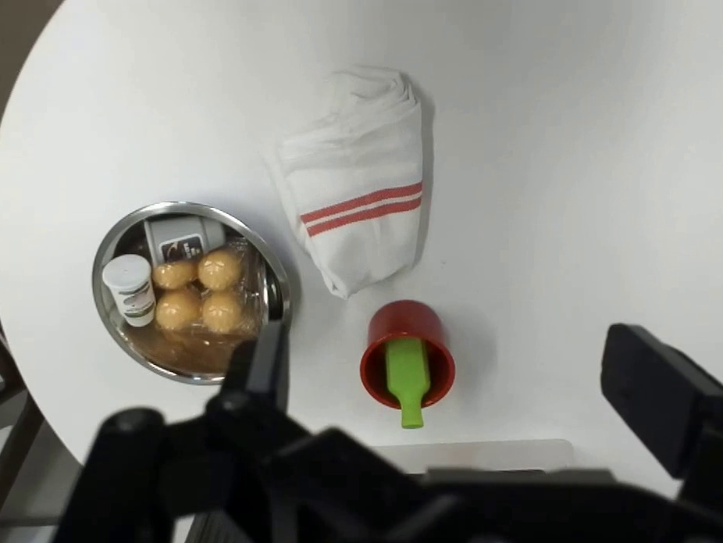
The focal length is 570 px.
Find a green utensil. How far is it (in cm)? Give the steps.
Position in the image: (407, 371)
Opposite edges: (406, 338), (411, 428)
Size in the image = √((411 − 406)² + (428 − 338)²) = 90 px
Real size ≈ 8.7 cm
Distance = focal length × real size ÷ size in the image = 570 × 8.7 ÷ 90 = 55.1 cm
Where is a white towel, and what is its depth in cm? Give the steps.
Position in the image: (365, 164)
Opposite edges: (323, 81), (398, 272)
Size in the image = √((398 − 323)² + (272 − 81)²) = 205 px
Real size ≈ 19.1 cm
Distance = focal length × real size ÷ size in the image = 570 × 19.1 ÷ 205 = 53.1 cm
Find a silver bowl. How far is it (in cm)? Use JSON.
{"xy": [178, 208], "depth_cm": 52.2}
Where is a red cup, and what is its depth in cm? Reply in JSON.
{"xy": [381, 320], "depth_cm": 57.9}
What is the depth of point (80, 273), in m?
0.633
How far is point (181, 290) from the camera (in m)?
0.580
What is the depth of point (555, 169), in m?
0.522
